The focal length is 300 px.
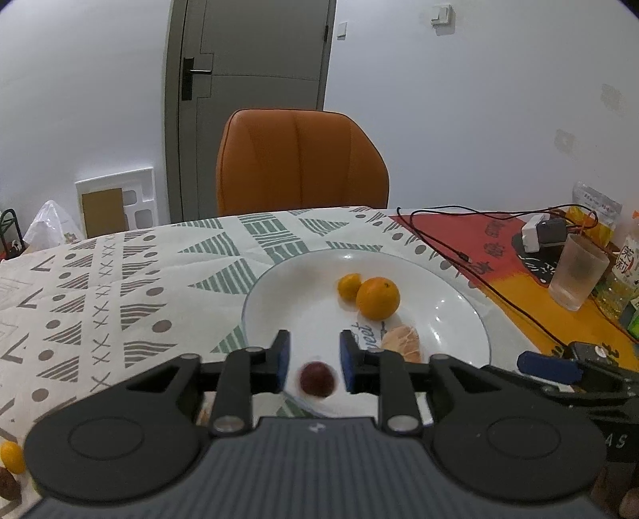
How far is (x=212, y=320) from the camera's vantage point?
25.2 centimetres

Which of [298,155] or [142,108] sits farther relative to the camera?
[142,108]

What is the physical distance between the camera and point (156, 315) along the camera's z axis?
0.245 meters

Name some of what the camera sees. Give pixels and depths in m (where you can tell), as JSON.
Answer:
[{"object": "plate", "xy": [459, 319], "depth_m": 0.255}, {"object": "dark red fruit", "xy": [318, 379]}]

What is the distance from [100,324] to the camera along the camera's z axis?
22.3 cm

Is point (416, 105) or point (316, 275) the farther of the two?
point (416, 105)

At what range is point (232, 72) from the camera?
1.263 meters

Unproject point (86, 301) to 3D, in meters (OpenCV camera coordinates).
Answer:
(-0.246, 0.038, 0.246)

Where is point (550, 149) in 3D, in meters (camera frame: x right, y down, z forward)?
(0.630, -0.315, 0.569)

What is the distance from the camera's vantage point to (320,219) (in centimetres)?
47.1

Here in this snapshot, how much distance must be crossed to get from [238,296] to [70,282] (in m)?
0.221

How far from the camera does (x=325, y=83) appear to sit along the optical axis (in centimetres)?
150.2

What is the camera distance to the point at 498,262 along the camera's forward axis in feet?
1.437

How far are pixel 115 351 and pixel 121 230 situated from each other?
147.3 centimetres

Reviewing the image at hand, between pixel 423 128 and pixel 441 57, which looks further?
pixel 423 128

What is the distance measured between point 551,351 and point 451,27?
1.051 metres

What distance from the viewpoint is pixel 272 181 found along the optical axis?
2.226ft

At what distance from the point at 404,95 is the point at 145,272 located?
1.143 meters
